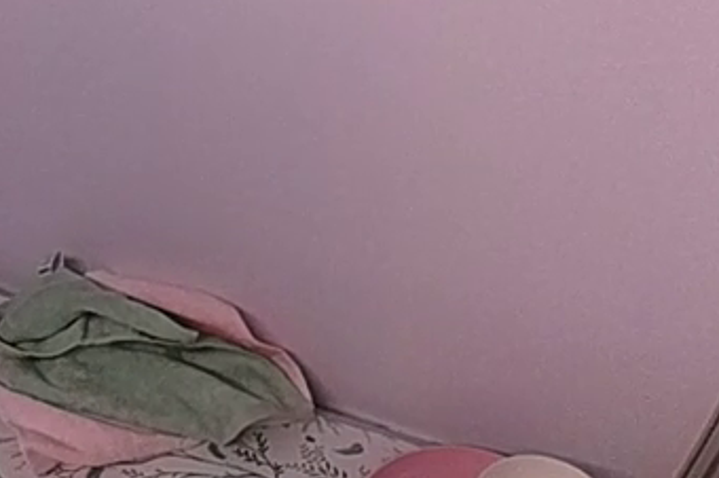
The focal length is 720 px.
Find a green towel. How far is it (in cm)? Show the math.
Position in the image: (75, 345)
Endpoints: (121, 425), (169, 316)
Apparent size = √((169 − 121)² + (425 − 316)²) = 119 px
Physical size ≈ 10.4 cm
Depth = focal length × physical size ÷ apparent size = 720 × 10.4 ÷ 119 = 62.9 cm
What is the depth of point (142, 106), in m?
0.63
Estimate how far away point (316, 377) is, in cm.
66.9
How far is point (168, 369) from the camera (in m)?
0.62
